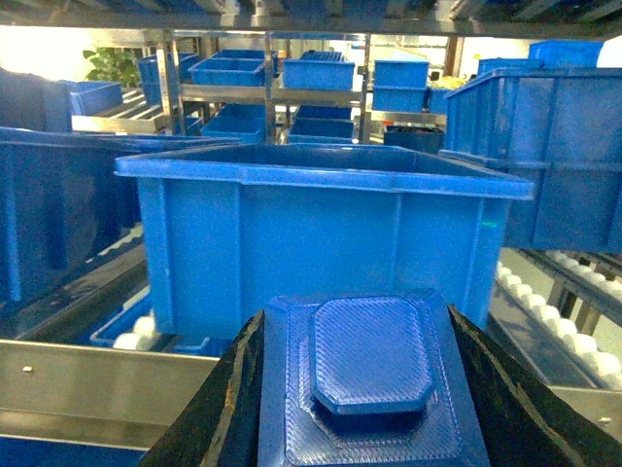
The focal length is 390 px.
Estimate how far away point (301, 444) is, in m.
0.065
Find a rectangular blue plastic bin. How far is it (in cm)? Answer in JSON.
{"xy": [249, 224], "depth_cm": 33.0}
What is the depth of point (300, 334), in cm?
7.7
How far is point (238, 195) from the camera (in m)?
0.319
